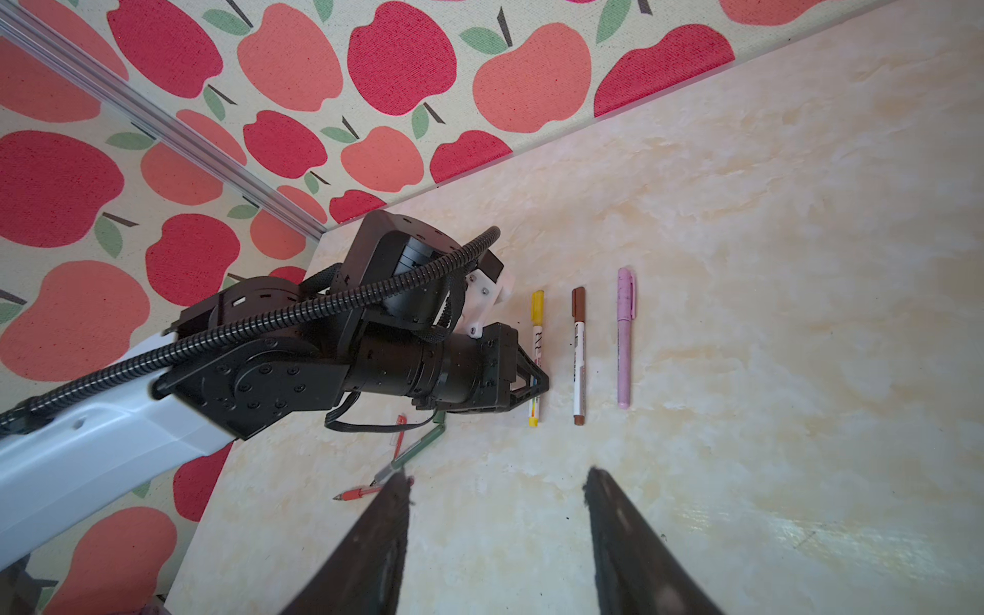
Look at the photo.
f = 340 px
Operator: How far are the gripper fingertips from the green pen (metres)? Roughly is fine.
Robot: 0.35 meters
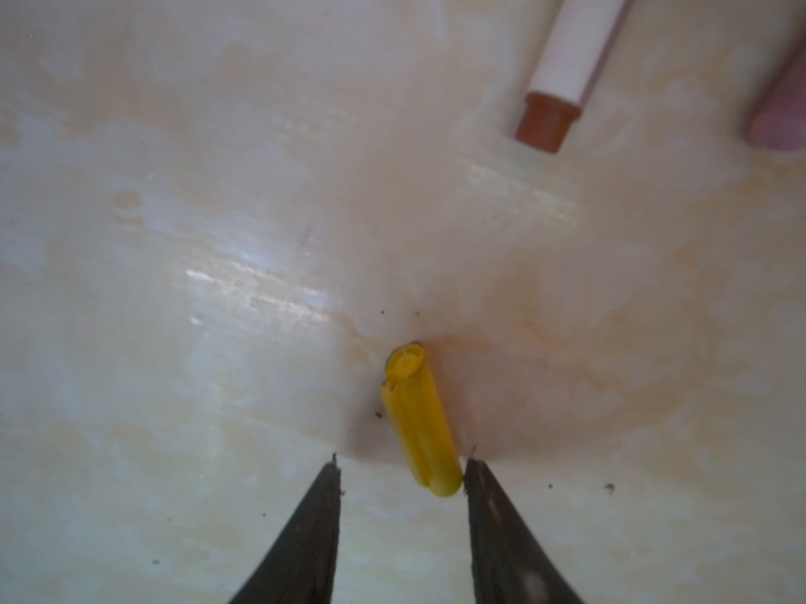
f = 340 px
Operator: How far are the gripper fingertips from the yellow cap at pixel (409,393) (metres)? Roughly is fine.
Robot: 0.03 meters
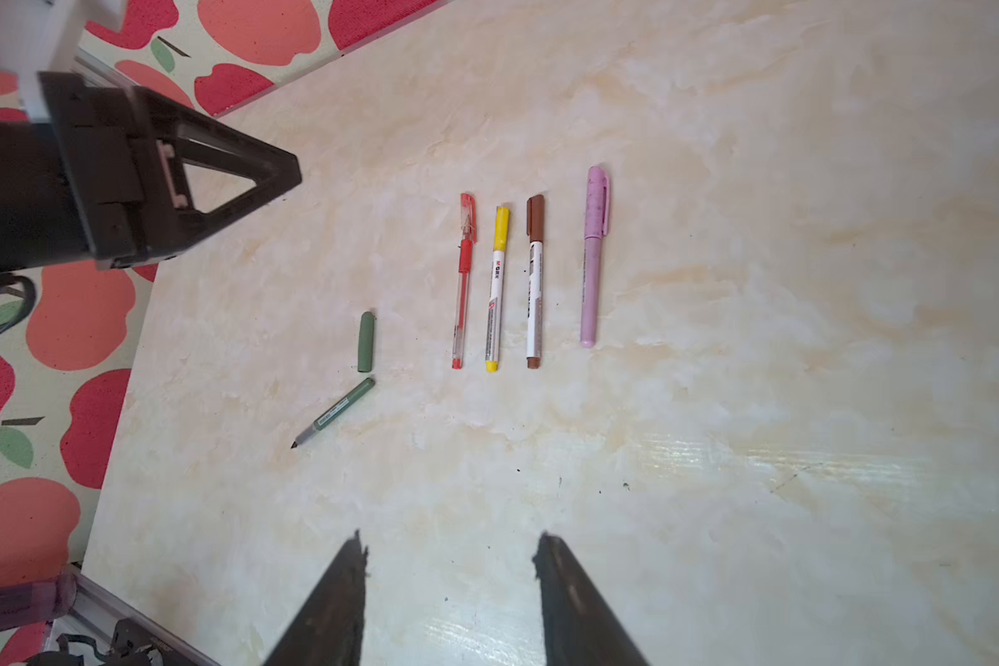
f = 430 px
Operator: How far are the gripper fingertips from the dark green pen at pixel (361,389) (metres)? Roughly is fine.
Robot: 0.34 meters
